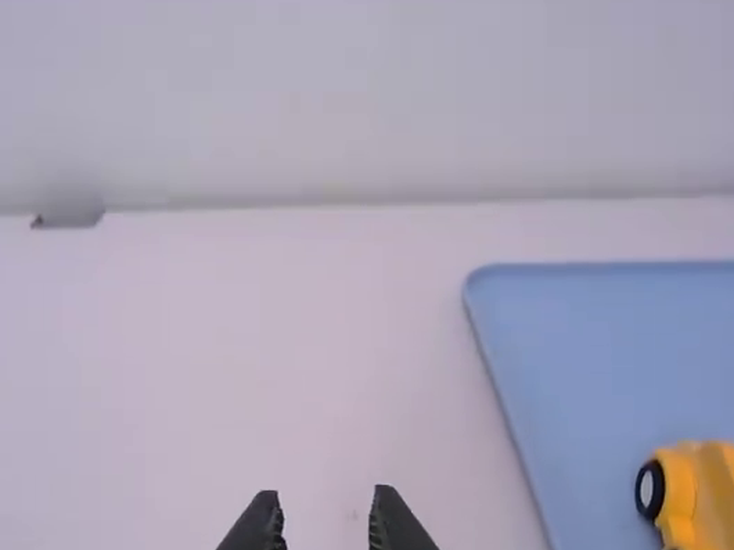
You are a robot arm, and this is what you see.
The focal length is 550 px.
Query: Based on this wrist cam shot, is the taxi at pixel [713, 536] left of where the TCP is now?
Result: No.
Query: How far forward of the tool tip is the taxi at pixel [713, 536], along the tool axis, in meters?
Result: 0.088
